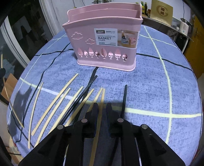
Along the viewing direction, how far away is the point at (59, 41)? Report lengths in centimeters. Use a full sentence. In this image, the depth of the point at (59, 41) is roughly 32.2 centimeters.
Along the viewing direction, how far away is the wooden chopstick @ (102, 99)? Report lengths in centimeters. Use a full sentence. In this image, the depth of the wooden chopstick @ (102, 99) is roughly 13.4 centimeters.
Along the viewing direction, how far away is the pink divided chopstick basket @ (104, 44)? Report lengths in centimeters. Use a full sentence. In this image, the depth of the pink divided chopstick basket @ (104, 44) is roughly 12.8 centimeters.
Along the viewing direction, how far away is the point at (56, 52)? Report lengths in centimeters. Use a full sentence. In this image, the depth of the point at (56, 52) is roughly 25.3 centimeters.
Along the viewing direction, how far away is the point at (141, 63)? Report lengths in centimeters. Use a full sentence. In this image, the depth of the point at (141, 63) is roughly 16.4 centimeters.
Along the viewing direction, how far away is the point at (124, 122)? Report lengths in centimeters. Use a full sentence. In this image, the depth of the point at (124, 122) is roughly 7.2 centimeters.
